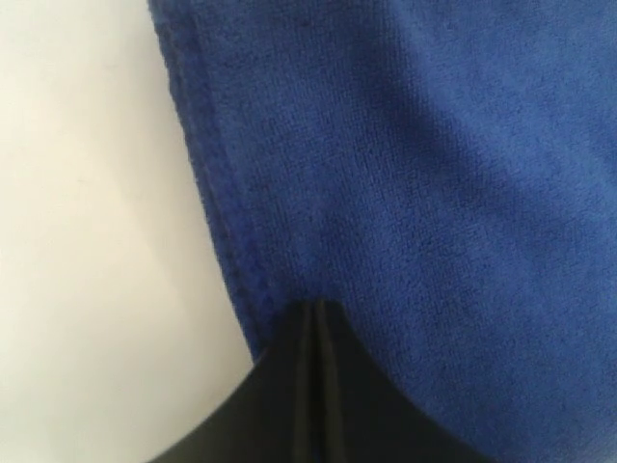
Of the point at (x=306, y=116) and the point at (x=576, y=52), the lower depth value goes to the point at (x=306, y=116).
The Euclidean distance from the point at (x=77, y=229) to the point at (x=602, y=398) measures 6.5 inches.
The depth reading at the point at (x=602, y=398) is 5.8 inches.
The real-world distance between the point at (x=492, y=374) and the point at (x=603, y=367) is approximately 1.6 inches.
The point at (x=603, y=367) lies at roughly 5.8 inches from the camera.
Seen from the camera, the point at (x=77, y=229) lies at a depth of 5.2 inches.
